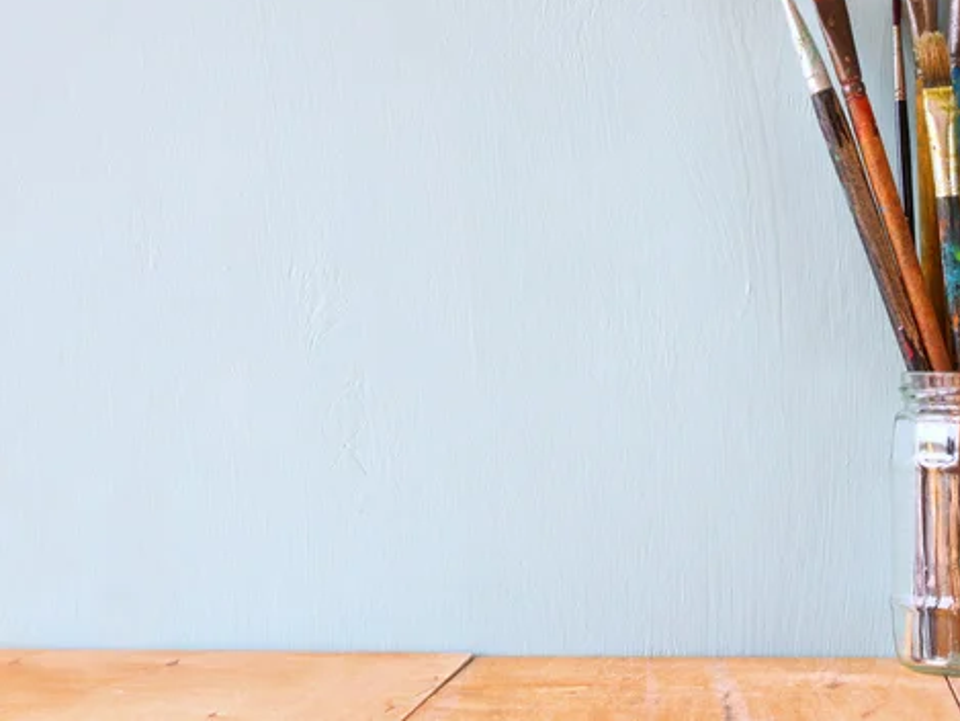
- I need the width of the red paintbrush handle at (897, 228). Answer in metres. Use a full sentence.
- Edge to edge, the red paintbrush handle at (897, 228) spans 0.009 m.
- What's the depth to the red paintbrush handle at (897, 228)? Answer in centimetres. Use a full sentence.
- Relative to the camera, the red paintbrush handle at (897, 228) sits at a depth of 101.8 cm.
